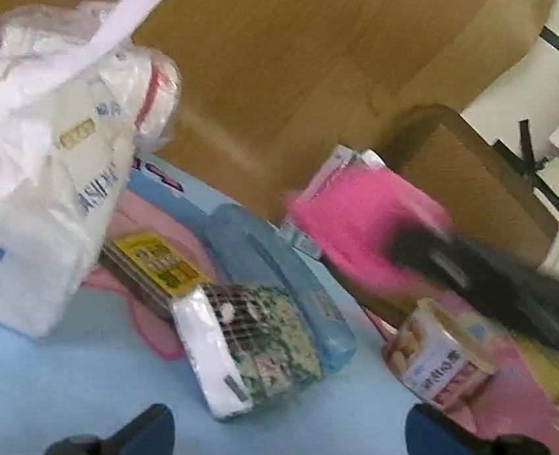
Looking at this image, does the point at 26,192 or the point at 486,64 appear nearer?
the point at 26,192

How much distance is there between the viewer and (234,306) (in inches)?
7.86

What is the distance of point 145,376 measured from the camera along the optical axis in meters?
0.18

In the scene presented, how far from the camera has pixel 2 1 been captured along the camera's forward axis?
1.275 feet

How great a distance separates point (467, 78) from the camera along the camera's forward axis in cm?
53.4

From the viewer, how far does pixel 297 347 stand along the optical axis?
222 millimetres

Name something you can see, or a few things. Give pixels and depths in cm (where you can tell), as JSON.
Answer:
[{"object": "yellow-labelled flat packet", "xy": [152, 266], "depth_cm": 23.4}, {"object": "small floral tissue pack", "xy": [248, 345], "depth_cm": 19.0}, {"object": "clear blue case", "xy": [285, 279]}, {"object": "small biscuit box", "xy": [443, 360], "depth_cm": 33.4}, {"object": "large white tissue pack", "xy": [0, 213], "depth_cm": 13.4}]

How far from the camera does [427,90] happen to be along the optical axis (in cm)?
53.7

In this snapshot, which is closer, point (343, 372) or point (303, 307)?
point (303, 307)

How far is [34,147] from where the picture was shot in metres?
0.14

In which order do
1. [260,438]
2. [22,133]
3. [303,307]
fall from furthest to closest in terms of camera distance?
[303,307] > [260,438] > [22,133]

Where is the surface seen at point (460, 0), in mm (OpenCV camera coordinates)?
(197, -260, 483)

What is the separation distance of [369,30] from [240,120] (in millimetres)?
168

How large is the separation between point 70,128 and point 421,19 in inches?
17.45

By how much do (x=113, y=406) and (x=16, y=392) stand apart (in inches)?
1.42

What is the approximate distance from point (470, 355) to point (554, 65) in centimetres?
45.1

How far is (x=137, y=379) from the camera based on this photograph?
17.5 cm

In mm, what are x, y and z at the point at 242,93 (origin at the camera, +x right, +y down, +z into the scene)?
(-38, -140, 500)
